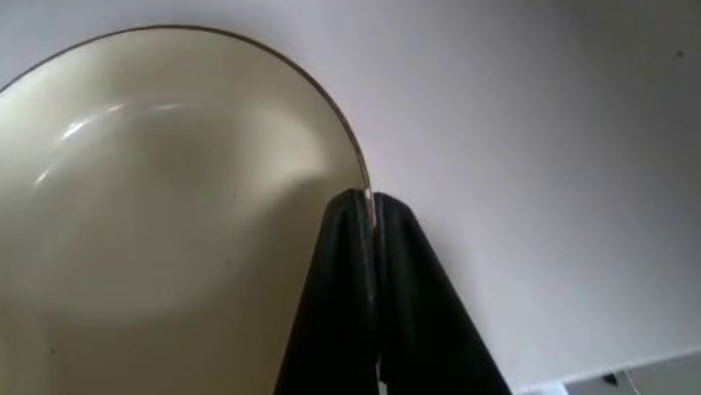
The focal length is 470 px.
Q1. Find out if the point at (616,92) is farther than 10 cm from the camera
Answer in JSON.
A1. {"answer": true}

Q2. Find out if the point at (441,23) is farther than 36 cm from the camera
Answer in JSON.
A2. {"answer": false}

Q3. Find out if the plate located at (119,236) is farther than 30 cm from the camera
Answer in JSON.
A3. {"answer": false}

Q4. Find out if the point at (216,6) is farther than 40 cm from the camera
Answer in JSON.
A4. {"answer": false}

Q5. Find out if the point at (197,92) is farther than 40 cm from the camera
Answer in JSON.
A5. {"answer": false}

Q6. Find out if the point at (683,178) is farther than 20 cm from the camera
Answer in JSON.
A6. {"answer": false}

Q7. So how far away from us is the point at (168,160) in this picture? (Unit: cm) A rough figure will do. Answer in JSON.
A7. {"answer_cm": 17}

